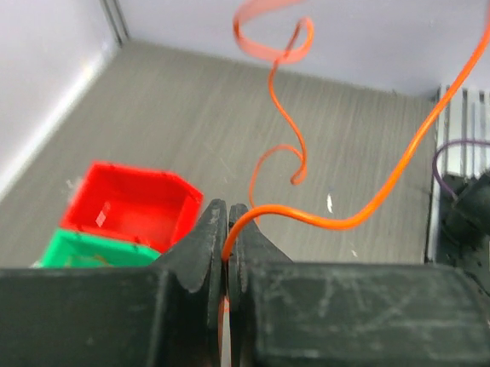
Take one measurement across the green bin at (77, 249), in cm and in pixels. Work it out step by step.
True size ≈ 14.6 cm
Edge pixels: (47, 248), (149, 248)
Apparent size = 149 - 47 = 102 px
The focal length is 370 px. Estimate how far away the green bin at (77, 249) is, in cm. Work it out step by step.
Depth = focal length · true size / apparent size = 370 · 14.6 / 102 = 53.0 cm
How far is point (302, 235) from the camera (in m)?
0.579
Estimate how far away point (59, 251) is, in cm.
52.2
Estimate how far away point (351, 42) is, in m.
0.709
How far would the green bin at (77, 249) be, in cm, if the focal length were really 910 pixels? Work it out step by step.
Depth = focal length · true size / apparent size = 910 · 14.6 / 102 = 130.3 cm
